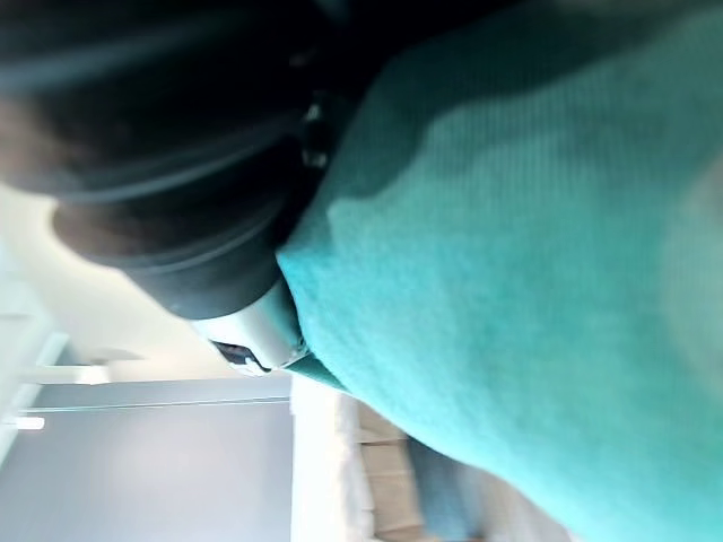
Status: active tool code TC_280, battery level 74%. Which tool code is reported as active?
TC_280
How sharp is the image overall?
The image is noticeably blurred, particularly in the background and the upper left.
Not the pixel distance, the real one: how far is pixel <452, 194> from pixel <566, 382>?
4.8 cm.
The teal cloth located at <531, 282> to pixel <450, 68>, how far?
5.1 cm.
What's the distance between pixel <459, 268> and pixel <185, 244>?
5.8 cm.
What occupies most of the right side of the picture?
A teal cloth
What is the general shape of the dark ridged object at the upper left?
Roughly cylindrical, narrowing in steps
